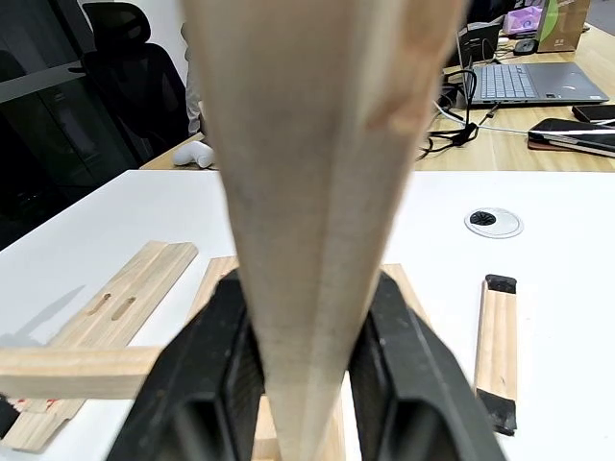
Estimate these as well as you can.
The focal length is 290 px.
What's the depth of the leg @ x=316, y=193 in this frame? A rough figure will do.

Approx. 2 inches

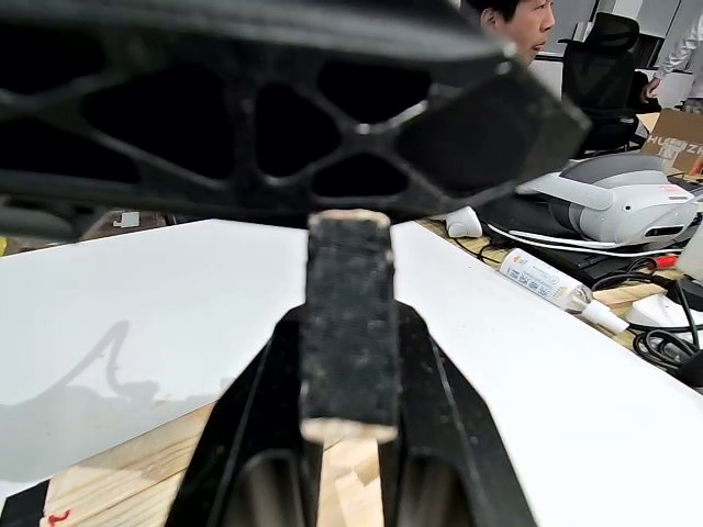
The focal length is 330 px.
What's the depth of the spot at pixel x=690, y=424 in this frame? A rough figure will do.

Approx. 10 inches

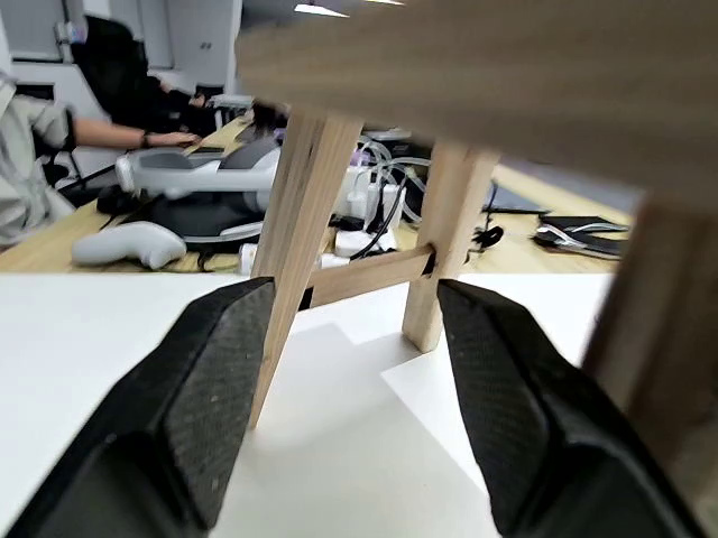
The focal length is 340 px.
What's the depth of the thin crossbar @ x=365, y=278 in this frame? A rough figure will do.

Approx. 9 inches

